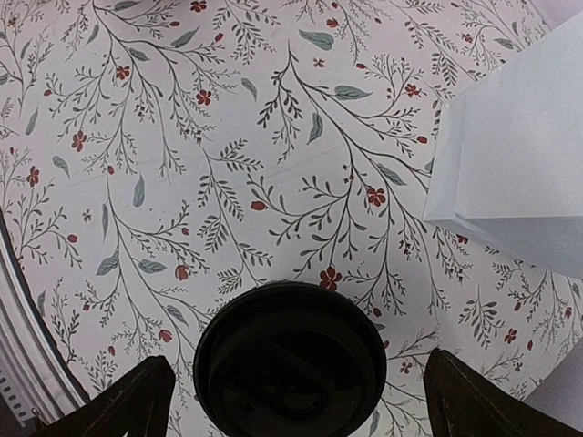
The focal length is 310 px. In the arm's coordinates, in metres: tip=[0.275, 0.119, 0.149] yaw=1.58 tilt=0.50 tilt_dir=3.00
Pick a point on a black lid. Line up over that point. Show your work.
Black lid: at (290, 361)
Going straight down, the gripper lands at: (292, 354)
Offset right in the picture ≈ -0.001 m
Offset up in the picture ≈ -0.003 m
Picture right, in the arm's axes = (cos(yaw), sin(yaw)) = (cos(1.58), sin(1.58)) = (-0.009, 1.000)
Picture up, in the arm's axes = (-sin(yaw), cos(yaw)) = (-1.000, -0.009)
Move = offset right · picture right + offset up · picture up = -0.001 · (-0.009, 1.000) + (-0.003) · (-1.000, -0.009) = (0.003, -0.001) m
Target = tip + move = (0.275, 0.119) + (0.003, -0.001) = (0.278, 0.118) m
Distance to move = √(0.003² + (-0.001)²) = 0.003 m
Lined up to begin with (within 0.02 m)? 0.003 < 0.02, so yes
